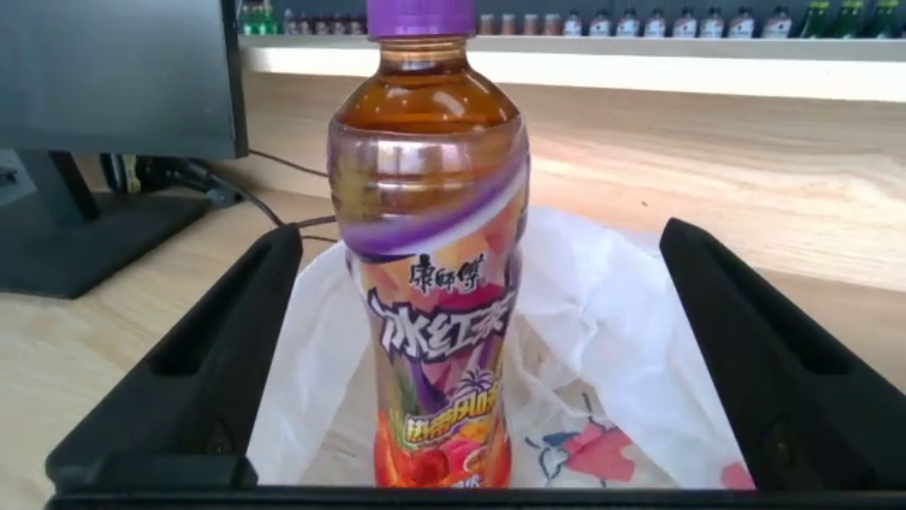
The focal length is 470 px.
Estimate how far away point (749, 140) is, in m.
0.34
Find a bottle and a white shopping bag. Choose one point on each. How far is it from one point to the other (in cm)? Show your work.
Bottle: pixel (426, 153), depth ~ 12.5 cm
White shopping bag: pixel (617, 422), depth ~ 25.0 cm
Gap in the image plane ~ 15.2 cm
Depth gap = 25.0 - 12.5 = 12.5 cm
Distance = sqrt(gap in the image plane**2 + depth gap**2) = sqrt(15.2**2 + 12.5**2) = 19.7 cm
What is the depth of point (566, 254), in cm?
27.6
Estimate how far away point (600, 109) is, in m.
0.37
